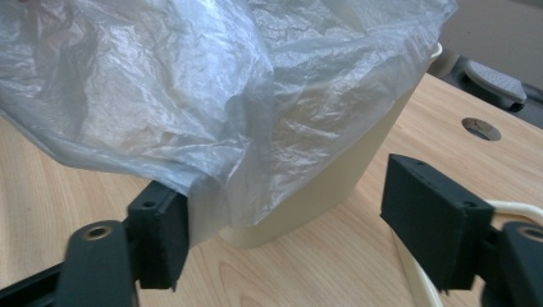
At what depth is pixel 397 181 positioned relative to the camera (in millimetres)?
91

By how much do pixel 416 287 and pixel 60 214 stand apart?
10.86 inches

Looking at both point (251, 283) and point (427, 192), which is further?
point (251, 283)

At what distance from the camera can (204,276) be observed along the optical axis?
19.6 cm

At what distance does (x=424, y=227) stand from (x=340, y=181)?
0.14 meters

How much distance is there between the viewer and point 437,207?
0.07 metres

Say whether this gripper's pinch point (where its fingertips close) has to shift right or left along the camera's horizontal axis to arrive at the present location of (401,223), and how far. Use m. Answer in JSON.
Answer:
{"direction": "right", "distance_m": 0.033}

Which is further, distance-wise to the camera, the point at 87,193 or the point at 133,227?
the point at 87,193

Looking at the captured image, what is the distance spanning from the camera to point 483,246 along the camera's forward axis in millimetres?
66

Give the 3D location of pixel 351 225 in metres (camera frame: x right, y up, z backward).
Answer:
(0.070, -0.063, -0.241)

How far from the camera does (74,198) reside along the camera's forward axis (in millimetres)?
227

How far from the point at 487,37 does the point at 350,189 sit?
4.596ft

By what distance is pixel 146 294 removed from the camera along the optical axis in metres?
0.18

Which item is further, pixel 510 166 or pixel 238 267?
pixel 510 166

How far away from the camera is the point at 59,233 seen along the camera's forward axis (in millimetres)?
205

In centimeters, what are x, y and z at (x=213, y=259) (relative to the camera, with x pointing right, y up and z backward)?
(-4.3, -7.8, -20.5)

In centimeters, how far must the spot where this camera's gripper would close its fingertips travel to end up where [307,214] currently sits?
12.4

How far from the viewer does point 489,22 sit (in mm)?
1177

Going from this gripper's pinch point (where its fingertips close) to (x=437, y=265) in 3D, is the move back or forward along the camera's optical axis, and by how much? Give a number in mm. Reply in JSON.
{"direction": "back", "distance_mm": 38}

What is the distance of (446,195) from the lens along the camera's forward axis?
72mm

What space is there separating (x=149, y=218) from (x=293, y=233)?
17.7 centimetres

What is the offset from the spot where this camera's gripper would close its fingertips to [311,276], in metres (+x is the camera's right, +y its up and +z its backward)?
(0.021, -0.085, -0.092)

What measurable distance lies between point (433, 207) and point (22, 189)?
0.29 meters

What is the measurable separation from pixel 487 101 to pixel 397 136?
1731mm

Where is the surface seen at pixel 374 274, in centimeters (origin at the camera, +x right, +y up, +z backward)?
(7.9, -9.3, -21.1)

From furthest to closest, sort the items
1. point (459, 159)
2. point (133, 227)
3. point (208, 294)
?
1. point (459, 159)
2. point (208, 294)
3. point (133, 227)

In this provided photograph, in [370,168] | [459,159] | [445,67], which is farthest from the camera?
[445,67]
